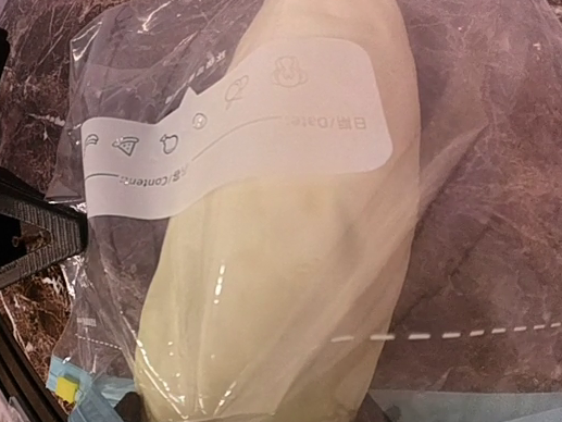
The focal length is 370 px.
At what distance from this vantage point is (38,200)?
0.467 feet

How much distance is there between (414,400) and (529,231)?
7.4cm

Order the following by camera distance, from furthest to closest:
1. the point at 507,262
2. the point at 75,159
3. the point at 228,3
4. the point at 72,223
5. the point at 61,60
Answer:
the point at 61,60
the point at 75,159
the point at 228,3
the point at 72,223
the point at 507,262

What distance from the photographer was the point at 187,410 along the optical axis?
0.245ft

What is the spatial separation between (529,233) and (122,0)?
0.919 ft

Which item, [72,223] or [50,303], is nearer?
[72,223]

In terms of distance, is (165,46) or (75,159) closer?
(165,46)

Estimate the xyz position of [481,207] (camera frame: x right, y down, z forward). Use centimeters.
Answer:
(7.1, -0.2, 12.0)

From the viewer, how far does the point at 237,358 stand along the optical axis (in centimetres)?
7.6

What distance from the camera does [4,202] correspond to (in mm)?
133

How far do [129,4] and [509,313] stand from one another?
278 millimetres

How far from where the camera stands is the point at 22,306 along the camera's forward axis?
243mm

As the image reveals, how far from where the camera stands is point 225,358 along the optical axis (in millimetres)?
75

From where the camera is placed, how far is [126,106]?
0.663ft

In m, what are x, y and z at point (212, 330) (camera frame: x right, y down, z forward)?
(-0.015, 0.026, 0.076)

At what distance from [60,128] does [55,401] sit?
0.207 meters

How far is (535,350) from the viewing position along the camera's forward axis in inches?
4.12
